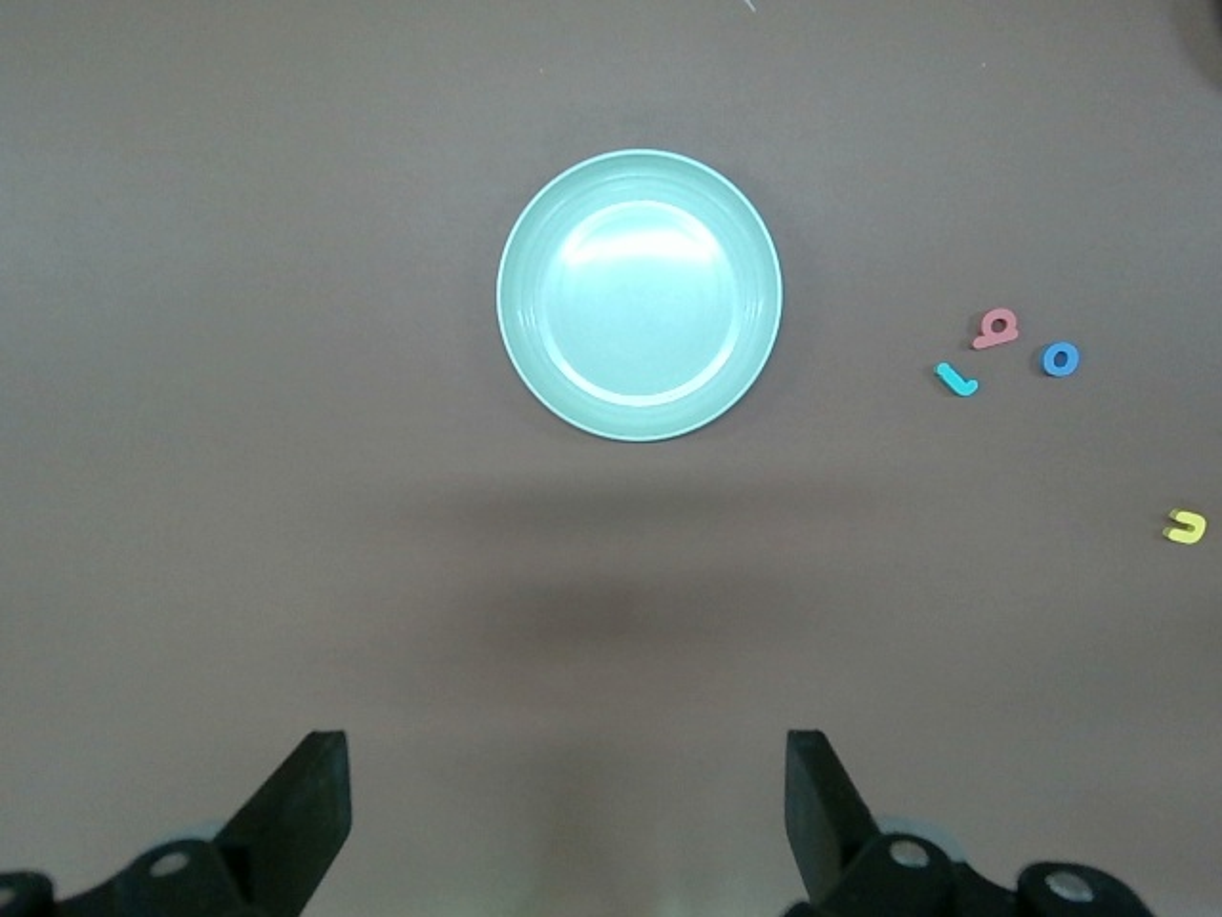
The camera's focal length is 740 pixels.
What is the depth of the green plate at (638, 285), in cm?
50.4
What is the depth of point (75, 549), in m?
0.58
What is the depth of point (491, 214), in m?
0.53
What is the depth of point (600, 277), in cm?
52.8
